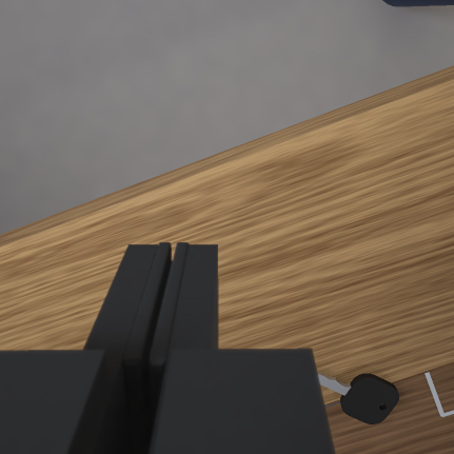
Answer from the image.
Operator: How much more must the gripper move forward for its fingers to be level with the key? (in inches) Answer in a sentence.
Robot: To be level with the key, the gripper must still advance 5.5 inches.
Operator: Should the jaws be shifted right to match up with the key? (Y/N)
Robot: Y
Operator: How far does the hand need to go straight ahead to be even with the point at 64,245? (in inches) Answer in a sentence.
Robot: The point at 64,245 lies ahead of the gripper tips, along the gripper axis, by 5.9 inches.
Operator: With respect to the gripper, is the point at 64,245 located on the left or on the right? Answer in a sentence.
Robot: Compared with the jaws, the point at 64,245 is off to the left.
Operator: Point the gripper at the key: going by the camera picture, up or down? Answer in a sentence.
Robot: To aim directly at the key, the end effector must shift, in its own camera frame, down.
